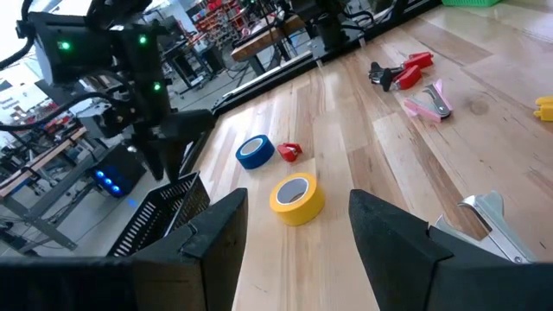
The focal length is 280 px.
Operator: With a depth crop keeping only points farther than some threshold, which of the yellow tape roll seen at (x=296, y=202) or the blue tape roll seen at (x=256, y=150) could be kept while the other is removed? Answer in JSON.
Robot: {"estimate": "the blue tape roll"}
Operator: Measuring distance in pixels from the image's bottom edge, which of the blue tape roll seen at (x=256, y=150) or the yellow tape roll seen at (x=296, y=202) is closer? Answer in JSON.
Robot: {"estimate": "the yellow tape roll"}
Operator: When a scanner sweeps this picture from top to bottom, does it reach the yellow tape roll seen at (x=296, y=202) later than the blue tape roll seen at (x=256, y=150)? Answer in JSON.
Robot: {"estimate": "yes"}
